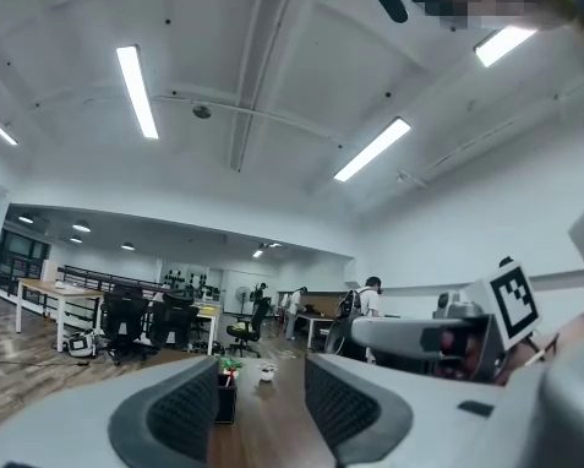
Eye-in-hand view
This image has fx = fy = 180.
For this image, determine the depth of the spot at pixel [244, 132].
Approx. 8.8 feet.

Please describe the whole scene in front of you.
The view looks past two pale gripper fingers with dark textured pads into a large room with white walls, a white ceiling and bright strip lights. Wooden-topped tables and black office chairs stand on the left, and a few people are further back. A white block with a black-and-white square marker is on the right.

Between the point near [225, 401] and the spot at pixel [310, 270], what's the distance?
Approx. 17.6 feet.

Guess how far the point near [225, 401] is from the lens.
Approx. 1.2 feet.

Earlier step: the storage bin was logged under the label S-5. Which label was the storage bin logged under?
The storage bin was logged under the label S-5.

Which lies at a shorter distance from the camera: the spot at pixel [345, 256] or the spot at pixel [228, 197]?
The spot at pixel [228, 197].

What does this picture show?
It shows a wide-angle view from a gripper of a large, bright workspace with tables, office chairs and a few people in the background.

